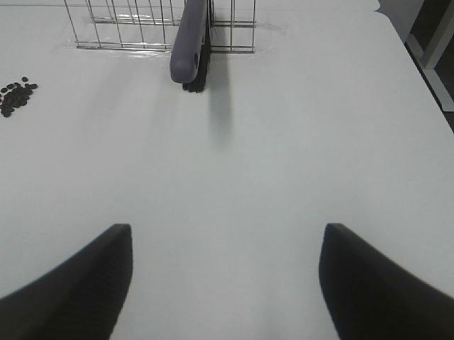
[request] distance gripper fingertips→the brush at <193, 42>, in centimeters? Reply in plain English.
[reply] The distance from the fingertips to the brush at <193, 42> is 31.0 cm.
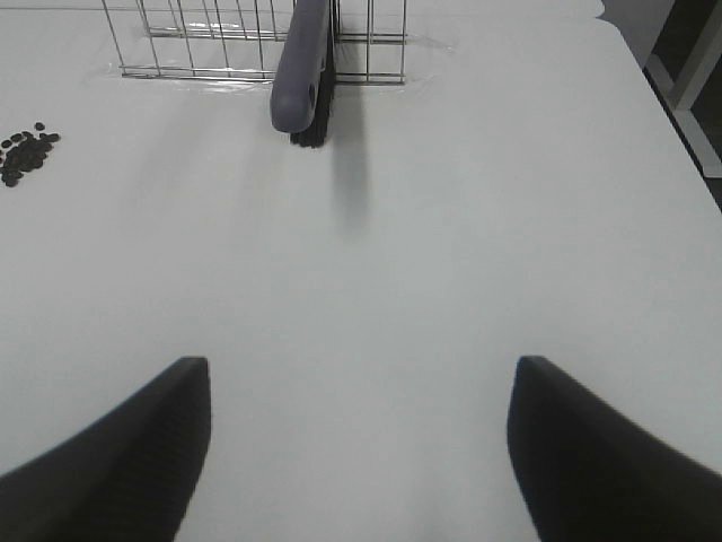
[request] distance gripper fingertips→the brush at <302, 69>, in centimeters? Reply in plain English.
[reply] The distance from the fingertips to the brush at <302, 69> is 30.4 cm.
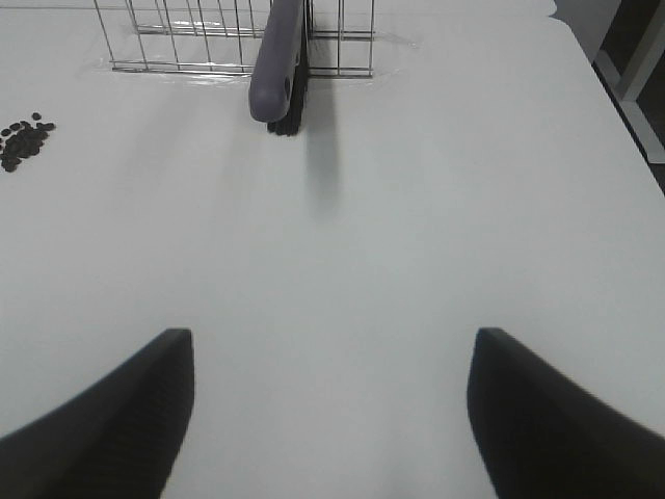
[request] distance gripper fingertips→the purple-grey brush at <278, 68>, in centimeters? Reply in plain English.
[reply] The distance from the fingertips to the purple-grey brush at <278, 68> is 29.7 cm.
